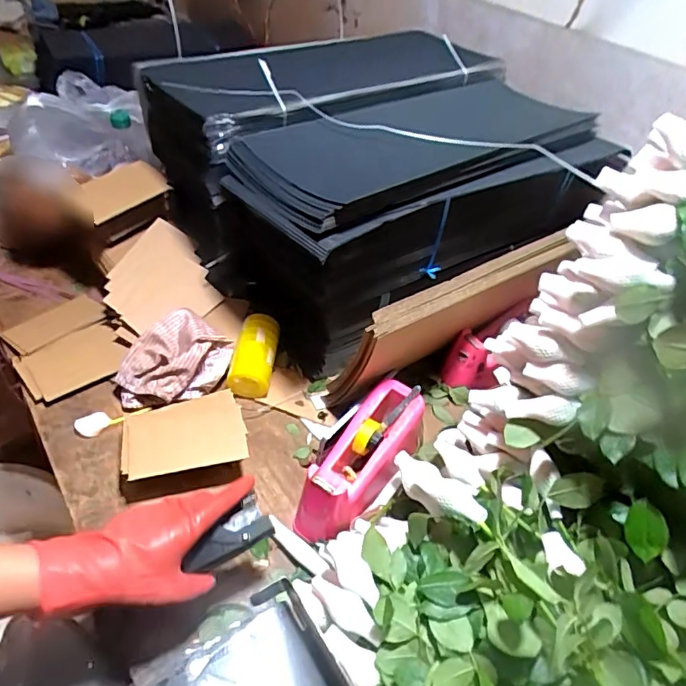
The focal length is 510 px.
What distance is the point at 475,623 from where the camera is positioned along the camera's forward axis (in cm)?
46.0

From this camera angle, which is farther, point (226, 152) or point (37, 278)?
point (37, 278)

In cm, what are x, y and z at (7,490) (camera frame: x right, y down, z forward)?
(-73.1, 32.0, 111.3)

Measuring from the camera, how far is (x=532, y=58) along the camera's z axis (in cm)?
91.6

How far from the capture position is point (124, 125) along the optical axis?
0.96 m

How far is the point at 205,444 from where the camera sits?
2.069 feet

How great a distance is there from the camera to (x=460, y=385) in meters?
0.78

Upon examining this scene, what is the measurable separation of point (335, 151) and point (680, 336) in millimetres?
476

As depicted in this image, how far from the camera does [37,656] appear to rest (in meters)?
0.52

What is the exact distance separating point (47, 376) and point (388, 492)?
1.723 feet

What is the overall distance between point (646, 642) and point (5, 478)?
3.962ft

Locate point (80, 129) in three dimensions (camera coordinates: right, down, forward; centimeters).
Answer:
(-52.3, -42.4, 101.8)

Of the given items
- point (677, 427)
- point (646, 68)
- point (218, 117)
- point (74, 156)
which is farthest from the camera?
point (74, 156)

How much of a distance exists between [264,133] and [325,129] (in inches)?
3.26

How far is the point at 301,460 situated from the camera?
2.266 feet

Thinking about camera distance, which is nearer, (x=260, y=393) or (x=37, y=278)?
(x=260, y=393)

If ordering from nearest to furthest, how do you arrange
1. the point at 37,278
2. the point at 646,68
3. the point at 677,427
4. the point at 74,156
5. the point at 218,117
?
the point at 677,427 < the point at 218,117 < the point at 646,68 < the point at 37,278 < the point at 74,156

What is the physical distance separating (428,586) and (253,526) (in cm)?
18.1

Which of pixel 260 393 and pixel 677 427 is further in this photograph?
pixel 260 393

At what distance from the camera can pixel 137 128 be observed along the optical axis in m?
0.99

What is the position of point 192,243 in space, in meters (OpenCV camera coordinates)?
(-0.255, -0.169, 0.871)

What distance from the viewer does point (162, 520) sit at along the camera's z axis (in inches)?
19.00

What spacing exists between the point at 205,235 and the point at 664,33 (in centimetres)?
83.7
